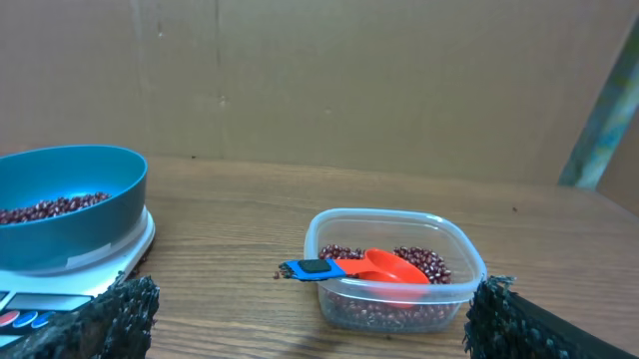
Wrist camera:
Question: In gripper-forward terms, how far away is the bowl located at x=67, y=171 from the tips? No need to be exact. Reply in plain English.
Answer: Approx. 27cm.

Question: Do we move right or left to line up with the bowl located at x=67, y=171? Reply in plain English.
Answer: Left for the bowl located at x=67, y=171.

Question: Quick sanity check: is the scale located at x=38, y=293 closer than 75cm to the end effector tips?
Answer: Yes.

